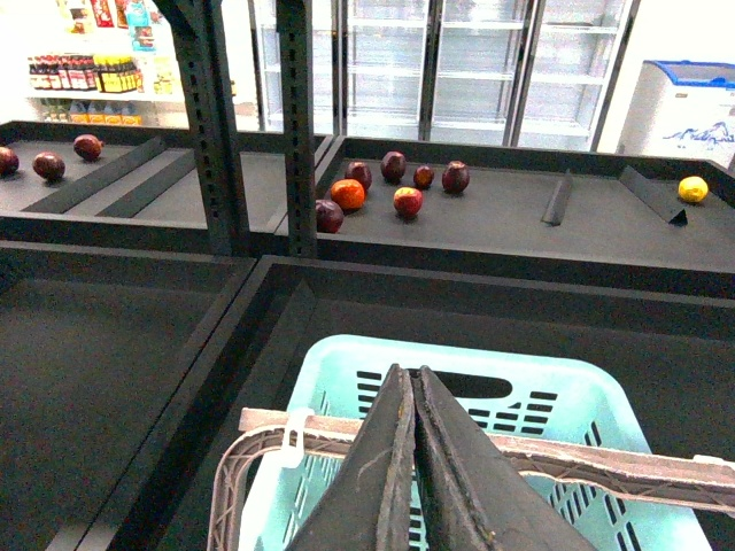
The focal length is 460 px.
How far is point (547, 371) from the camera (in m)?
0.420
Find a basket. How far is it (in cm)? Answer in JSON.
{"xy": [565, 401], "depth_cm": 42.4}
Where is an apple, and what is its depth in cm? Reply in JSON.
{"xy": [407, 198], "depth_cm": 119.6}
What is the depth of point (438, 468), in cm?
7.5
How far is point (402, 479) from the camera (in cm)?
7.0
